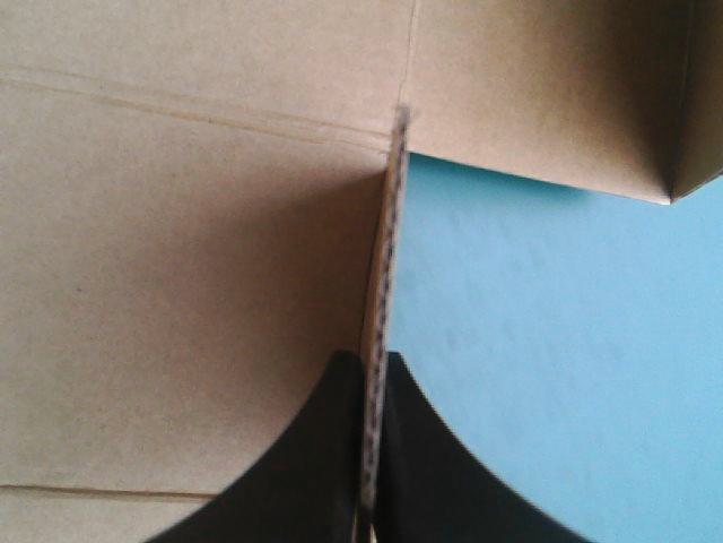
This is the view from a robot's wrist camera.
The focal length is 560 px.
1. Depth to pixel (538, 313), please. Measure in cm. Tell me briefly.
The camera sees pixel (538, 313) at a depth of 19.8 centimeters.
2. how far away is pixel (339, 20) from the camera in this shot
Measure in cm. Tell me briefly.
The distance from the camera to pixel (339, 20) is 16.9 centimeters.
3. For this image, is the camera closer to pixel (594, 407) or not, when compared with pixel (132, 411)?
No.
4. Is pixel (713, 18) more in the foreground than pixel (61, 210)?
No.
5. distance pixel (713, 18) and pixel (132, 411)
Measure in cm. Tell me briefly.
distance from pixel (713, 18) to pixel (132, 411) is roughly 23.2 centimeters
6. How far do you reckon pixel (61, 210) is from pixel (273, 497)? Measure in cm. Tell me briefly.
The straight-line distance between pixel (61, 210) and pixel (273, 497) is 11.5 centimeters.
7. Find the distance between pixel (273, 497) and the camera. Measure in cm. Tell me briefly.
The distance between the lens and pixel (273, 497) is 6.8 centimeters.
